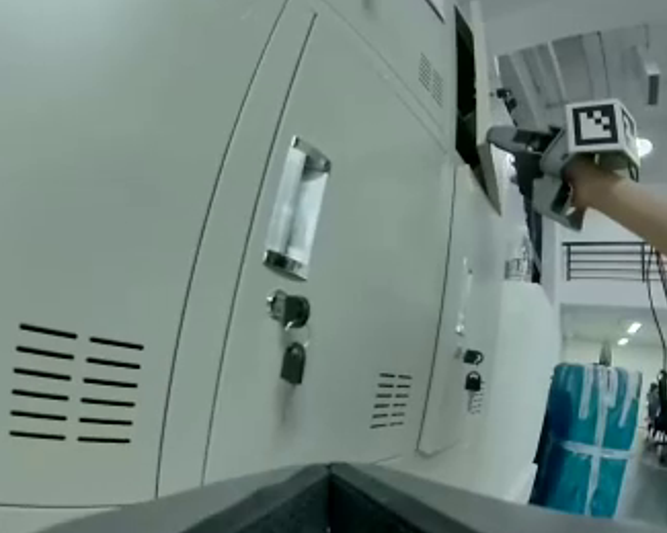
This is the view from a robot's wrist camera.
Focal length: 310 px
Say the depth of the spot at 362,76. Roughly is fine. Say it as you would aloud. Thirty-one centimetres
How far would I have to move to get from the spot at 567,335 to the spot at 604,367 in a straight line? Roughly is fine. Say it as you would aloud. Four hundred thirty-six centimetres
I'd like the distance from the camera to the spot at 251,189. Roughly is fine. Say it as you would aloud. Twenty-one centimetres
How long would a straight line from the spot at 362,76 to the spot at 561,290 be? Roughly is fine. Say it as you would aloud. Five hundred ninety-five centimetres
Of the two, the spot at 204,439 and the spot at 561,290, which one is farther back? The spot at 561,290
Quick one: depth of the spot at 234,244? Roughly is fine. Say it as you would aloud. Twenty centimetres
